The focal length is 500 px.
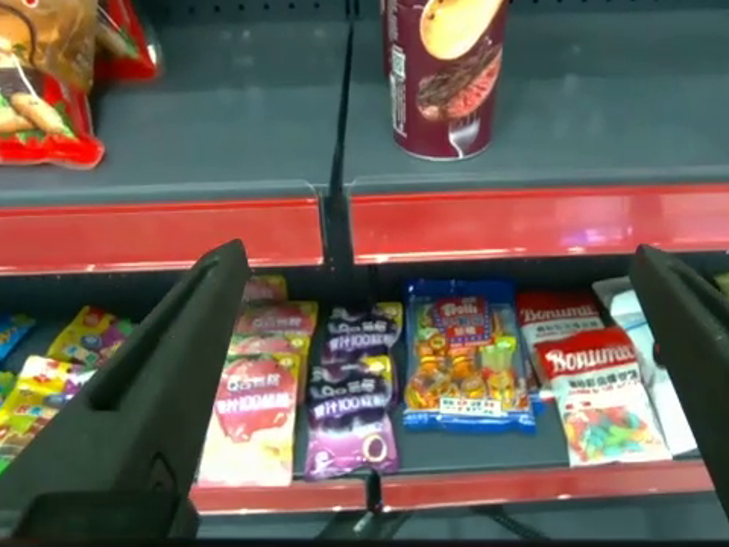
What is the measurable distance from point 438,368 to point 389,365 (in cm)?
6.4

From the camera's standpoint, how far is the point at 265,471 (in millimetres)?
577

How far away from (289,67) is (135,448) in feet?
1.30

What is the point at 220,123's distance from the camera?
35.5 cm

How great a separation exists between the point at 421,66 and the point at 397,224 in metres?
0.09

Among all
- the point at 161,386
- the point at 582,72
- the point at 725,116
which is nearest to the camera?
the point at 161,386

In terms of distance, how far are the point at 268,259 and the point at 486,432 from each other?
0.41 meters

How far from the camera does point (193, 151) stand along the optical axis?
1.080ft

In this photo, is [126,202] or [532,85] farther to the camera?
[532,85]

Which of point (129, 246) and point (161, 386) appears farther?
point (129, 246)

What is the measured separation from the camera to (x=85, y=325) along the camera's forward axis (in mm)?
754

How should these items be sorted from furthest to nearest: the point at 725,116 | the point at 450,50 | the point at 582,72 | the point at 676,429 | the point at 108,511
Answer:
the point at 676,429, the point at 582,72, the point at 725,116, the point at 450,50, the point at 108,511

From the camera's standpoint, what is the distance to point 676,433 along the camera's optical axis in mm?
569

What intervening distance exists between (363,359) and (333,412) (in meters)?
0.08

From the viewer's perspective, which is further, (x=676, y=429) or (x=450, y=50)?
(x=676, y=429)

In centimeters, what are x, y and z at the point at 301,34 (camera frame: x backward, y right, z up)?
(-47.0, -5.7, 22.0)

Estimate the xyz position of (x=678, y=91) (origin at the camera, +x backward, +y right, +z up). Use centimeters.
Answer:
(-35.1, 23.2, 13.4)

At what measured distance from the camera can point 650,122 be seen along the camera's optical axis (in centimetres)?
32.0

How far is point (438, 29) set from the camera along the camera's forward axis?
253 mm

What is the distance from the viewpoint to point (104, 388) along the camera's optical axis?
85mm

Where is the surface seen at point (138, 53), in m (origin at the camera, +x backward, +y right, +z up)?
(-0.423, -0.181, 0.178)

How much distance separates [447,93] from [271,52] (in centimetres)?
23.2

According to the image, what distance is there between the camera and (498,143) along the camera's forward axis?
0.31 metres
